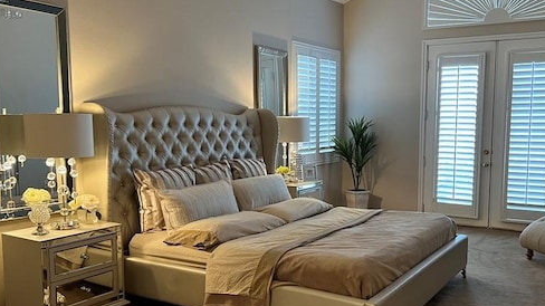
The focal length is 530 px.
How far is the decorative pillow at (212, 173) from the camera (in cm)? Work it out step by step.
Endpoints: (194, 174), (230, 171)
True size ~ 32.2 cm
Size in pixels = sqrt((230 - 194)**2 + (174 - 171)**2) = 36 px
Depth = focal length * true size / size in pixels = 530 * 32.2 / 36 = 474.1 cm
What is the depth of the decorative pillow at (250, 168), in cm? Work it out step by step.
Endpoints: (230, 169), (265, 165)
True size ~ 33.9 cm
Size in pixels = sqrt((265 - 230)**2 + (169 - 165)**2) = 35 px
Depth = focal length * true size / size in pixels = 530 * 33.9 / 35 = 513.3 cm
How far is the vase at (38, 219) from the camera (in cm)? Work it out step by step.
Endpoints: (40, 203), (39, 235)
True size ~ 21.0 cm
Size in pixels = sqrt((40 - 39)**2 + (235 - 203)**2) = 32 px
Depth = focal length * true size / size in pixels = 530 * 21.0 / 32 = 347.8 cm
